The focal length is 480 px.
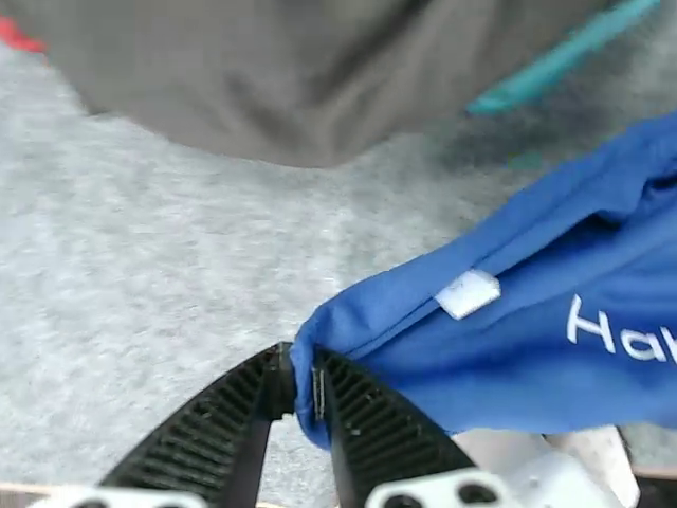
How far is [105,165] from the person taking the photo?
8.40 inches

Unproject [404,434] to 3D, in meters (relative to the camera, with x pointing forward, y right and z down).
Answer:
(0.088, 0.014, 0.034)

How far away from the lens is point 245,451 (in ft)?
0.287

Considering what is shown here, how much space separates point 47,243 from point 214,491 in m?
0.195

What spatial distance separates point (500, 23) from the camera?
0.138 meters

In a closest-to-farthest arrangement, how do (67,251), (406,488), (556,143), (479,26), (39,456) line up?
1. (406,488)
2. (479,26)
3. (556,143)
4. (67,251)
5. (39,456)

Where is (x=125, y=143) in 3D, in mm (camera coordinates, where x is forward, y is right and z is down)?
(209, -87, -46)

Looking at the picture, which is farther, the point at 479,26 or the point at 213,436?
the point at 479,26

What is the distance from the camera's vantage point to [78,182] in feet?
0.711

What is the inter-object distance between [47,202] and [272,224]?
0.104 metres

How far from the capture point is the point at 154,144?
0.684 feet

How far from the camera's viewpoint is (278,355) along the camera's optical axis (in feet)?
0.383

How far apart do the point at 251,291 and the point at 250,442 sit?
142 millimetres

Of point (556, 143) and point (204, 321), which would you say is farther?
point (204, 321)

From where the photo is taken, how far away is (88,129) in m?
0.208

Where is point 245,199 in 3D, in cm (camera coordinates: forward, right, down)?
(21.5, -3.6, -2.3)

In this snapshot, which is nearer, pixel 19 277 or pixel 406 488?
pixel 406 488

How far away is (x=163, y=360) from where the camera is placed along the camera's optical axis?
247 millimetres

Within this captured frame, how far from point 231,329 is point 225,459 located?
0.160 m

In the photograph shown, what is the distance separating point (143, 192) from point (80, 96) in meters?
0.046

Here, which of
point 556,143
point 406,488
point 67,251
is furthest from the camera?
point 67,251

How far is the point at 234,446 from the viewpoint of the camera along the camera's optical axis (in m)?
0.085

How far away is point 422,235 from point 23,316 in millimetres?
201
